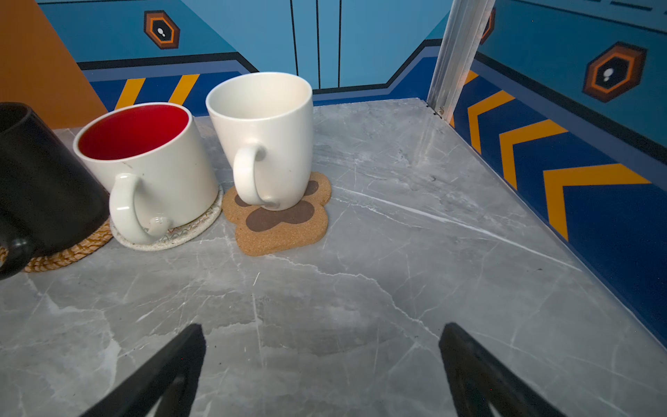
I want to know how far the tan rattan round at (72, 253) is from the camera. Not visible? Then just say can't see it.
Around 8.4 inches.

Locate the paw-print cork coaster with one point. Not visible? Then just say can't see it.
(281, 238)

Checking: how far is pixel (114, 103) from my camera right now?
Around 15.3 inches.

